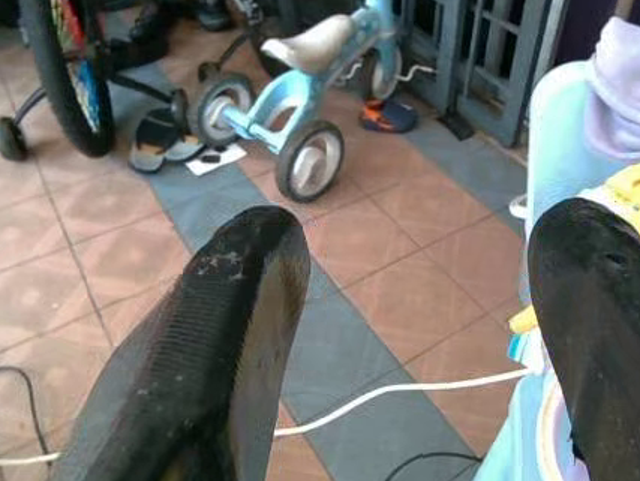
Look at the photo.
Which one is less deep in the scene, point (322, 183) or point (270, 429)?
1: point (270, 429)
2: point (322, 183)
1: point (270, 429)

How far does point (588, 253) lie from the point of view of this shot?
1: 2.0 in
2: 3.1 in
2: 3.1 in

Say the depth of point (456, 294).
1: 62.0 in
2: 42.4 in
2: 42.4 in

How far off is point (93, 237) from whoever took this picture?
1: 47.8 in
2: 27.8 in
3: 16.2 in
1: 47.8 in

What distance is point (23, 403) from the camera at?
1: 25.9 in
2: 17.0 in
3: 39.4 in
3: 39.4 in

